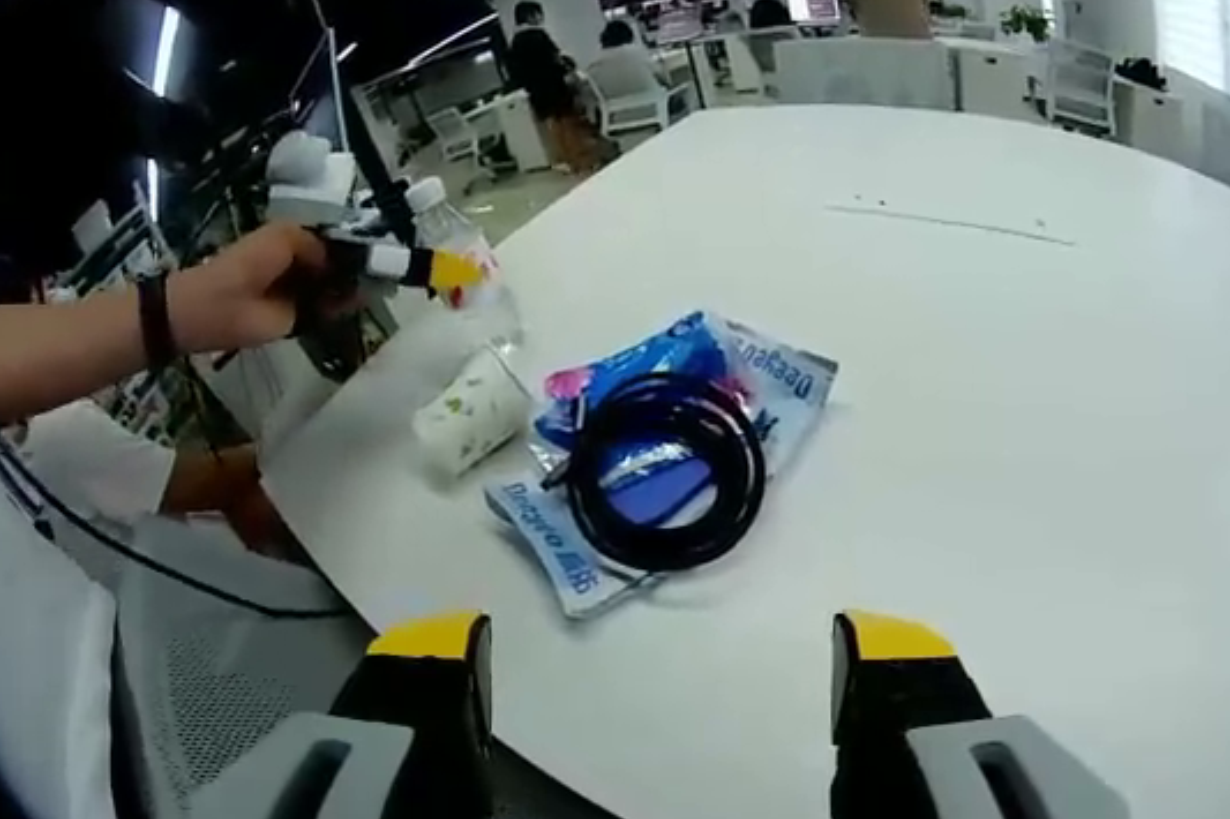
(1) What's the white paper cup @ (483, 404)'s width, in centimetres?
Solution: 5.3 centimetres
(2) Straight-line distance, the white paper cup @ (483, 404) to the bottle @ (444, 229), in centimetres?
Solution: 15.8 centimetres
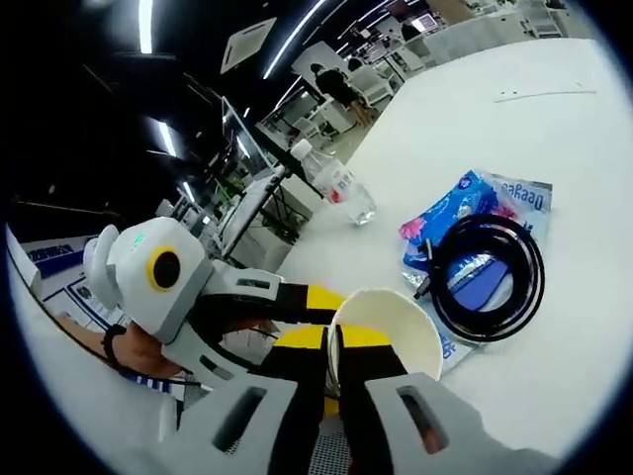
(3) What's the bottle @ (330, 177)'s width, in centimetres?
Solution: 5.5 centimetres
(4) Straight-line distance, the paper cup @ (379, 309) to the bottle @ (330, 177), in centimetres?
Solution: 23.0 centimetres
